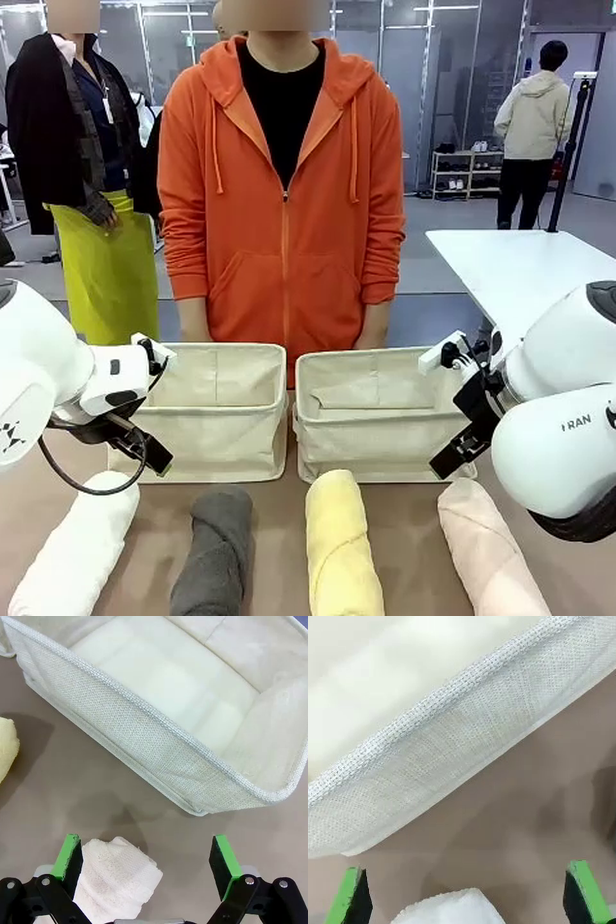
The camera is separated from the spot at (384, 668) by 259 mm.
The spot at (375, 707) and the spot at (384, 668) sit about 32 mm from each other.
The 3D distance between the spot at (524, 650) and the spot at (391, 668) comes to 170 mm.
